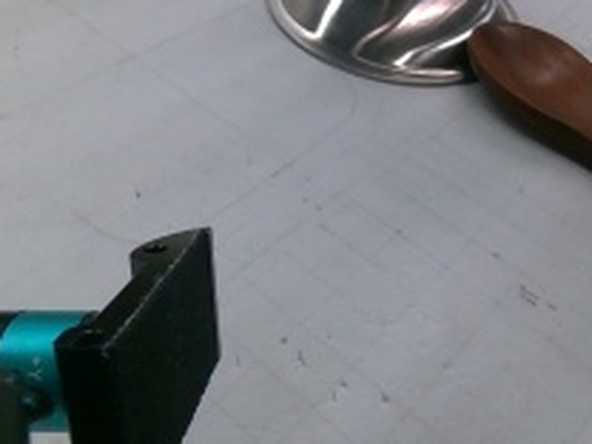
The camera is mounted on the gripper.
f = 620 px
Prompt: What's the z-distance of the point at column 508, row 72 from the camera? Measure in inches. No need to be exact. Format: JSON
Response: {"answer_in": 12}

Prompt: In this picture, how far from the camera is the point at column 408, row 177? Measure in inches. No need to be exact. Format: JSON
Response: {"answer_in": 11}

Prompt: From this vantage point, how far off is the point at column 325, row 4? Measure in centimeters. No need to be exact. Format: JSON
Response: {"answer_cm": 35}

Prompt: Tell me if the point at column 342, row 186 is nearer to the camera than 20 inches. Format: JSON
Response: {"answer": true}

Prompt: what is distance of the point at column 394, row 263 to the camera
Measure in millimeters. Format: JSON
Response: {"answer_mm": 237}

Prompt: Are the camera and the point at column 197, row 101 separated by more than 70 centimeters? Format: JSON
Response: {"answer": false}

